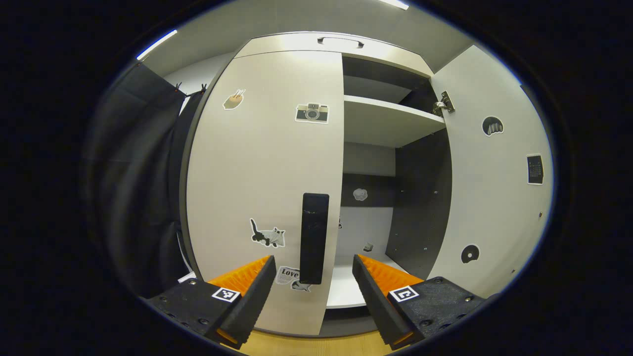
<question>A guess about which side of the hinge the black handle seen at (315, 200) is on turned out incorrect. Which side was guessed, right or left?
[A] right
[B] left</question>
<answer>[A] right</answer>
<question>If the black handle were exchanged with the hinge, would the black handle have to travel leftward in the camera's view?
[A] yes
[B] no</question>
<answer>[B] no</answer>
